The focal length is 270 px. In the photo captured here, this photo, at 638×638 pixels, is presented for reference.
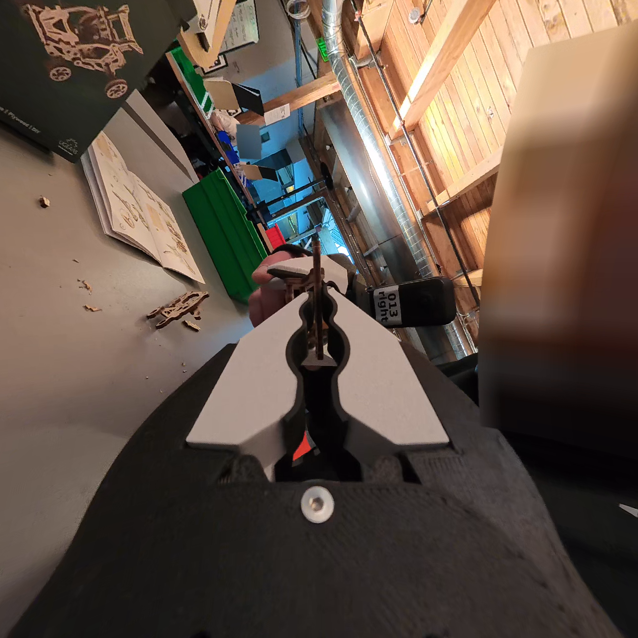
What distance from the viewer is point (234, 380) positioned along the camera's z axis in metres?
0.080

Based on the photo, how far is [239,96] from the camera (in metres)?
2.398

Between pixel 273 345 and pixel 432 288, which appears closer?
pixel 273 345

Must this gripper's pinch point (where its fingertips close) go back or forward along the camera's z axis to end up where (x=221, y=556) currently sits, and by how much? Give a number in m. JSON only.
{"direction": "back", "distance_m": 0.109}

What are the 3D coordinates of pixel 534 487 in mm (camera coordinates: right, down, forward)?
(44, 35, 55)

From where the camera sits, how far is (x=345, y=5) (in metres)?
3.955

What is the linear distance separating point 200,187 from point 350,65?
476.7cm

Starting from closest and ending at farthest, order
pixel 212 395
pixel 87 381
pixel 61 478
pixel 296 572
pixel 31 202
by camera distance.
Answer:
pixel 296 572
pixel 212 395
pixel 61 478
pixel 87 381
pixel 31 202

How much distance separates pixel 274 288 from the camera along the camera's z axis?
0.780 feet

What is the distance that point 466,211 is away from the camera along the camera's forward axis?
3.828 metres

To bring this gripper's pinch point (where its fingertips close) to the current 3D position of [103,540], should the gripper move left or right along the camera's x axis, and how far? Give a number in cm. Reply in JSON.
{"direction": "left", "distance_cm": 3.9}

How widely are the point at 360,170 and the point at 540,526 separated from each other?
523.2cm

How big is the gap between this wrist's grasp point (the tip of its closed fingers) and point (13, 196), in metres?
0.221

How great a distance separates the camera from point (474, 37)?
2.656 m

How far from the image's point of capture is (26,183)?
19.7cm

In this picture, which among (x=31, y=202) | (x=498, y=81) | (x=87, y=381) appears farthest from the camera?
(x=498, y=81)

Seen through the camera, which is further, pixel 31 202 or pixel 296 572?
pixel 31 202

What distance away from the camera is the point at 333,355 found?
10.8 cm

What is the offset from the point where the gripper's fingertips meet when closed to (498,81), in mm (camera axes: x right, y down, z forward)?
(1762, -2310, 2474)

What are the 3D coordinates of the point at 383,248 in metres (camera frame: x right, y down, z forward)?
(1.141, -1.252, 4.724)

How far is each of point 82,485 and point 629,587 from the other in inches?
12.33

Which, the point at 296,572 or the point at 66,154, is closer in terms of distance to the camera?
the point at 296,572

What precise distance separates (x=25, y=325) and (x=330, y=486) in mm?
198

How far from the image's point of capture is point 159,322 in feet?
0.889

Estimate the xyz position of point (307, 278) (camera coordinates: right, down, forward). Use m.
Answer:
(-0.008, -0.026, 0.171)

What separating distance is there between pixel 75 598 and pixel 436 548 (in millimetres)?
55

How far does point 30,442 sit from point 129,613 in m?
0.144
